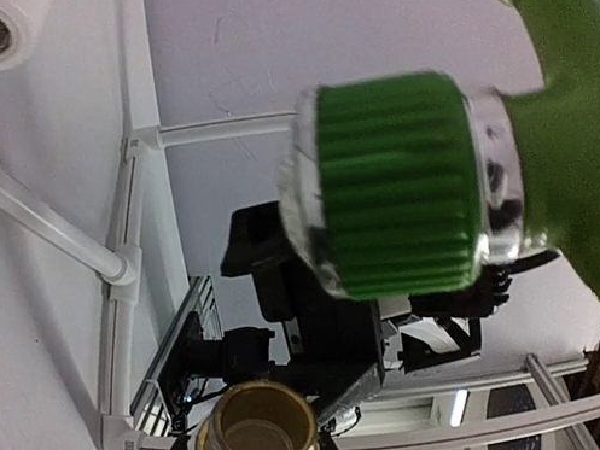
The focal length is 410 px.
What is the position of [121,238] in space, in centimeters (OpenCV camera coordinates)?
(-20.8, 1.5, 44.9)

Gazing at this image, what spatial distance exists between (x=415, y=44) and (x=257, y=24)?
26.1 centimetres

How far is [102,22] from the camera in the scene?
42.7cm

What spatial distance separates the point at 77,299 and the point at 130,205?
149 mm

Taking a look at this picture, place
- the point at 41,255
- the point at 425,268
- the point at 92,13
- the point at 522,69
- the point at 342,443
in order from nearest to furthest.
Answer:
the point at 425,268 → the point at 41,255 → the point at 342,443 → the point at 92,13 → the point at 522,69

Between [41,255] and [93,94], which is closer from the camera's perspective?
[41,255]

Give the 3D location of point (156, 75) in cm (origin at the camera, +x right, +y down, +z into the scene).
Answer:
(-23.5, -25.3, 62.9)

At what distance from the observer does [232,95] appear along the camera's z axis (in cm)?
64.9

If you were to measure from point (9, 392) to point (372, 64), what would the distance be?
653mm

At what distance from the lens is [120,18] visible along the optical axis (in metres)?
0.479

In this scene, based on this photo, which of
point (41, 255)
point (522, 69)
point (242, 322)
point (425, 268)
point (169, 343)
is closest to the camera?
point (425, 268)

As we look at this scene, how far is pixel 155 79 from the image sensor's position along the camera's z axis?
24.86 inches

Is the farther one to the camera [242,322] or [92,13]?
[242,322]

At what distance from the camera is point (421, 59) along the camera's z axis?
63.4 centimetres

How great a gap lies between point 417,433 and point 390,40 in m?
0.571

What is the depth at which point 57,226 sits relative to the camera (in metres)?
0.300

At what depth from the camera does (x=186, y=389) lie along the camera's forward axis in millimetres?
581

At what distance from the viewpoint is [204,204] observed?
27.98 inches

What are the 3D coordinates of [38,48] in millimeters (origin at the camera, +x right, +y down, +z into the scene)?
(-236, -166, 301)

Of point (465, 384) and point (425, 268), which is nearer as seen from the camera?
point (425, 268)

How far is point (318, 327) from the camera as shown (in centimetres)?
23.7

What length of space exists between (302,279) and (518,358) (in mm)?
844

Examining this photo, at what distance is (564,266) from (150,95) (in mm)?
861
